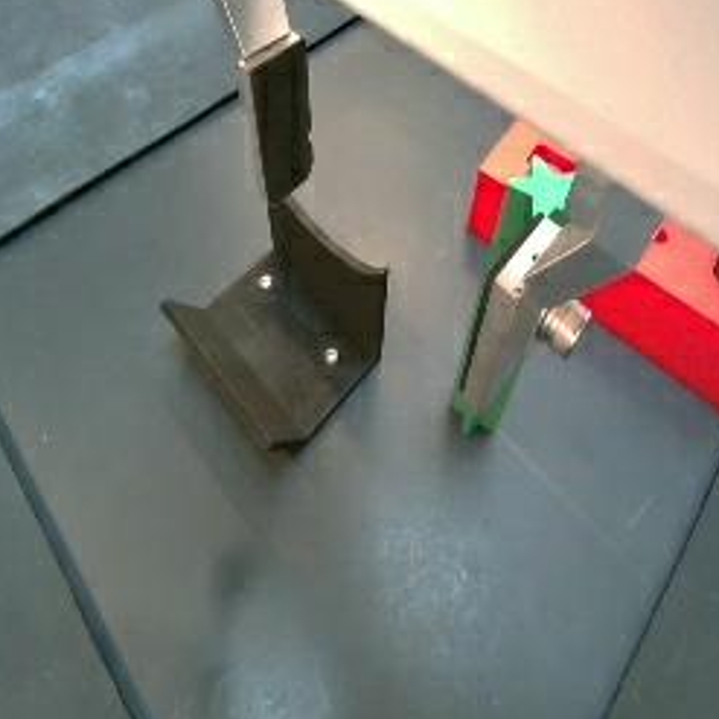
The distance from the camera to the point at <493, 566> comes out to 28.0 centimetres.
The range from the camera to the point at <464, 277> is 38.1 centimetres.
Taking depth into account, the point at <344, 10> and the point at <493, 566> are 50.5 centimetres apart.
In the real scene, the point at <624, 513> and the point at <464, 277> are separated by 17.4 centimetres, point to point.
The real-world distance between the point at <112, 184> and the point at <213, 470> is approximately 25.6 centimetres.
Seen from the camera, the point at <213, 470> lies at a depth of 30.2 centimetres.
